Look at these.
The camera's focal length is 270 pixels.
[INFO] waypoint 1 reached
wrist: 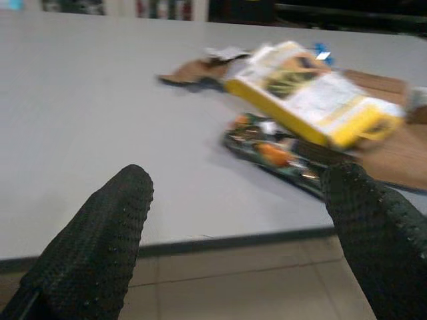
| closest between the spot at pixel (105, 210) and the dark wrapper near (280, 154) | spot at pixel (105, 210) |
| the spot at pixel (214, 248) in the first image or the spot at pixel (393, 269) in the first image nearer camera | spot at pixel (393, 269) in the first image |
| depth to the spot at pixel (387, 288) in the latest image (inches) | 2.6 |
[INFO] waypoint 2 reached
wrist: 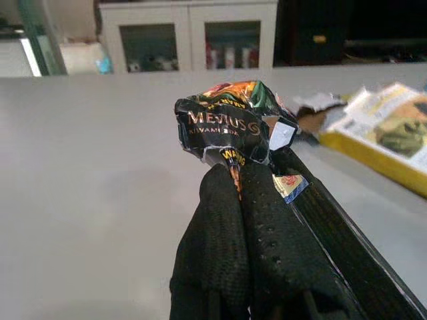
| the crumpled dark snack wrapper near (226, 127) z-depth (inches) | 4.3 |
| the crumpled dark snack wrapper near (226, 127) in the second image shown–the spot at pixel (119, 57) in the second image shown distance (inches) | 44.6 |
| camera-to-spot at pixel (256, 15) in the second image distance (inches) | 41.7 |
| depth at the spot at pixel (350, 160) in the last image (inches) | 11.9 |
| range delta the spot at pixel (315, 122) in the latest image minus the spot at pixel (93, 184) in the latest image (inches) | 2.2 |
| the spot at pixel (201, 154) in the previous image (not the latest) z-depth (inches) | 10.0 |
